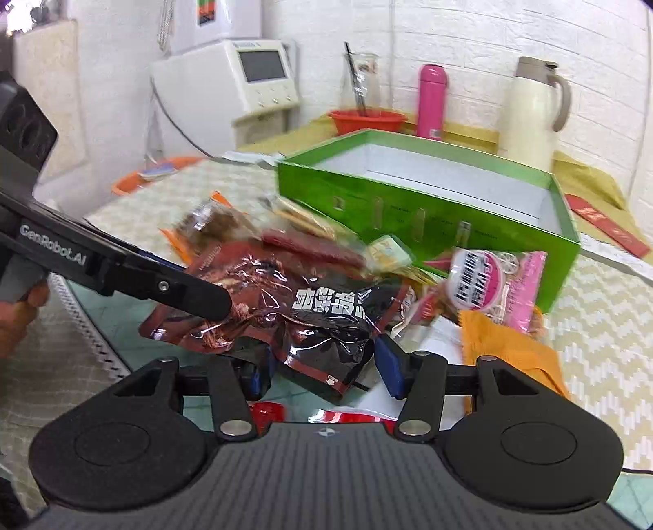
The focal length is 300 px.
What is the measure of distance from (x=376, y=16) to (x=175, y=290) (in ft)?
2.68

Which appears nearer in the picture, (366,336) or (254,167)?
(366,336)

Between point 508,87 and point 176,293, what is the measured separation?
75.5 centimetres

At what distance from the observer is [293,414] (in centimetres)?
15.0

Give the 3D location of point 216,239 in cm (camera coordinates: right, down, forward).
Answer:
(-10.4, -2.5, 27.5)

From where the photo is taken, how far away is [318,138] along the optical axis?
66.3cm

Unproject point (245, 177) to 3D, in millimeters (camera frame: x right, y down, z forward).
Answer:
(-127, -137, 454)

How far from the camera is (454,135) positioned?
0.65m

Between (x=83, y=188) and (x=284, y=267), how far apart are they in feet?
3.35

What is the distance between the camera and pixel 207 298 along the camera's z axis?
13.0 cm

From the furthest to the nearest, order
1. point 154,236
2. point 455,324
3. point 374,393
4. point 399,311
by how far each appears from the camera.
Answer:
1. point 154,236
2. point 455,324
3. point 399,311
4. point 374,393

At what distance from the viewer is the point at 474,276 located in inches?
7.02

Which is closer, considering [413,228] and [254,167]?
[413,228]

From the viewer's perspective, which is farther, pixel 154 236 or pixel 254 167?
pixel 254 167

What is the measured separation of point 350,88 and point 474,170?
397 millimetres

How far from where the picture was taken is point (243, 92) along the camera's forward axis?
2.116ft

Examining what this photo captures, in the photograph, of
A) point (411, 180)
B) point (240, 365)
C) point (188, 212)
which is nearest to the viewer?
point (240, 365)

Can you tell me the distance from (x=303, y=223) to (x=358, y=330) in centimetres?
11.5

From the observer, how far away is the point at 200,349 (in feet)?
0.49

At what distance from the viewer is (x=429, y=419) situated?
5.8 centimetres

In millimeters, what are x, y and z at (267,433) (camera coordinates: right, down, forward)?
(-12, 34, 54)

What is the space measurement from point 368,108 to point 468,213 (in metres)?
0.54

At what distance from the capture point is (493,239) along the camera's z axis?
0.20 m
